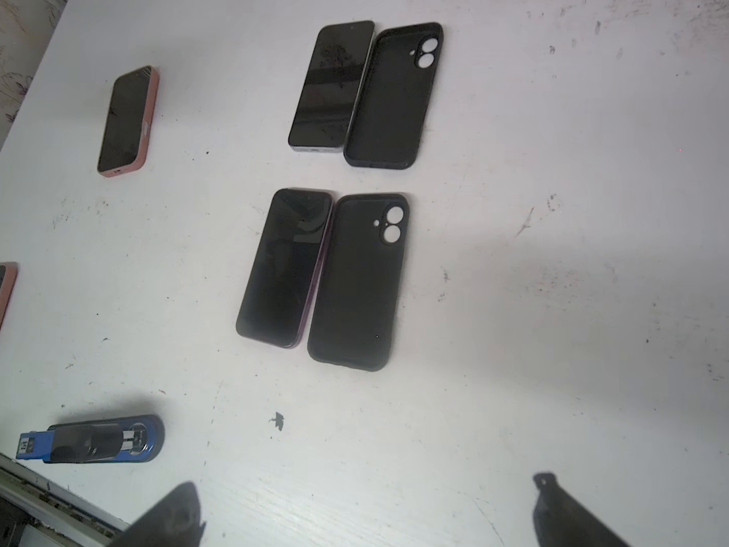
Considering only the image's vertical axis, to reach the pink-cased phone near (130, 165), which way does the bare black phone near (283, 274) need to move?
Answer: Up.
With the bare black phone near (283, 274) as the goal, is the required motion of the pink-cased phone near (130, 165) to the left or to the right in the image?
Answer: Right.
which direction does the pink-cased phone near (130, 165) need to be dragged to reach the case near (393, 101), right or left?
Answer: Right.
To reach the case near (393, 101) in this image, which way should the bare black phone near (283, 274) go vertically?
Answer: Up.
